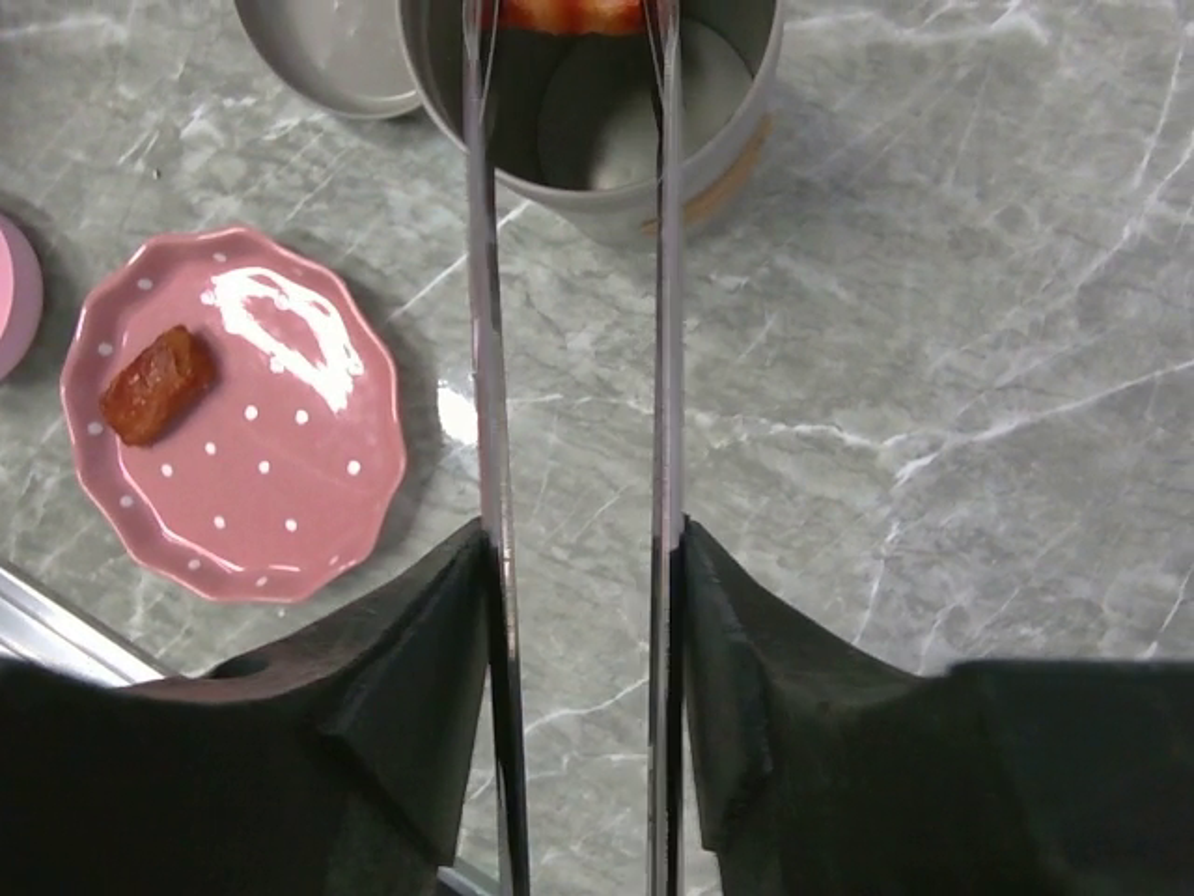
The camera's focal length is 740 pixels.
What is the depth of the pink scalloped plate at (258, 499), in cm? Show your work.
Actual span ≈ 19.2 cm
Opposite edges: (130, 261), (338, 573)
Span in the image = √((338 - 130)² + (573 - 261)²) = 375 px
Distance = focal length × actual span / span in the image = 740 × 19.2 / 375 = 37.9 cm
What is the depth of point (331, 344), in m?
0.37
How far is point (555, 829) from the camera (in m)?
0.41
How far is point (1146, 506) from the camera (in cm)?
33.2
